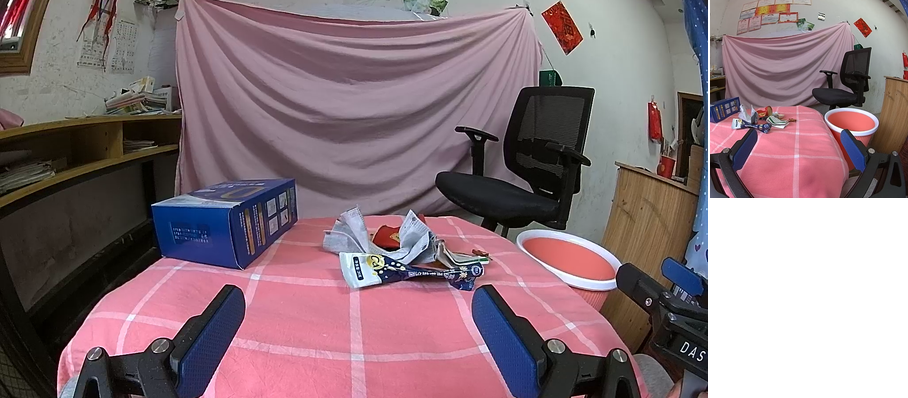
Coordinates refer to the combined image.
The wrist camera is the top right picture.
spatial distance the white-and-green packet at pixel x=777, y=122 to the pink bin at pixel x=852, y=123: 43.1 cm.
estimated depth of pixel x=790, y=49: 109.7 cm.
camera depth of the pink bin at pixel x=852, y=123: 53.6 cm.
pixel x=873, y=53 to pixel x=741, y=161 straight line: 197.1 cm.
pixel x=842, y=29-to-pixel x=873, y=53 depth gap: 20.1 cm.
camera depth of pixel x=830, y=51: 119.3 cm.
